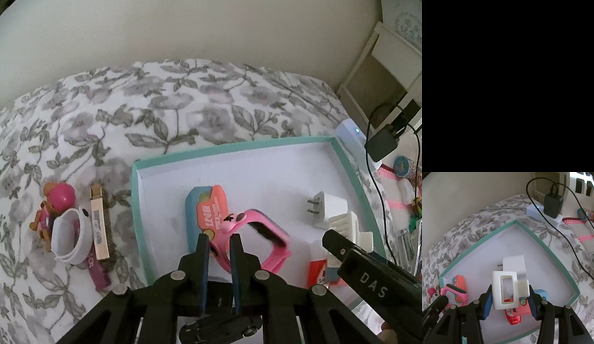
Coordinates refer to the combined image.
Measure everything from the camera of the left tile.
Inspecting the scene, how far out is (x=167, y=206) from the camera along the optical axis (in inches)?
7.73

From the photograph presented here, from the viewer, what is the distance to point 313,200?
21.2 cm

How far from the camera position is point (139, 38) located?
329 millimetres

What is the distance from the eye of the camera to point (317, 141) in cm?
25.2

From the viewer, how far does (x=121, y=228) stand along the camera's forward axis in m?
0.18

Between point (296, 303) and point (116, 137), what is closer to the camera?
point (296, 303)

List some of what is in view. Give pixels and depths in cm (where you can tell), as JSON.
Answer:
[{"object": "grey floral cloth", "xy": [172, 104], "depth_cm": 27.8}, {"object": "white band", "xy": [72, 238]}, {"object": "teal-rimmed tray", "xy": [135, 214], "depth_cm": 16.2}, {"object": "black toy car", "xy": [221, 333], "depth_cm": 11.5}, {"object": "slim gold case", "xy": [99, 223], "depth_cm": 16.1}, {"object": "pink cap", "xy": [55, 202]}]

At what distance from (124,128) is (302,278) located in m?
0.30

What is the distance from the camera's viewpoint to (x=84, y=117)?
253 mm

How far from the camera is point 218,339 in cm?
11.2

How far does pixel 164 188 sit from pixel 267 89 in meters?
0.28

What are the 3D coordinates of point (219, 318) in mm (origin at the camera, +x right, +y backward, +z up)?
(6, -123, -123)

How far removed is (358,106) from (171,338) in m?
0.61

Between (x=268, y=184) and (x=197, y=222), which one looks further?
(x=268, y=184)

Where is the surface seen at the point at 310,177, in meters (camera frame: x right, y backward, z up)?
(0.140, -0.238, -0.004)

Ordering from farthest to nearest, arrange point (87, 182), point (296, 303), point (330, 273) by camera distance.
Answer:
point (87, 182)
point (330, 273)
point (296, 303)

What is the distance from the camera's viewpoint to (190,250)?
6.51 inches

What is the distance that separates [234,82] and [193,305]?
354 millimetres
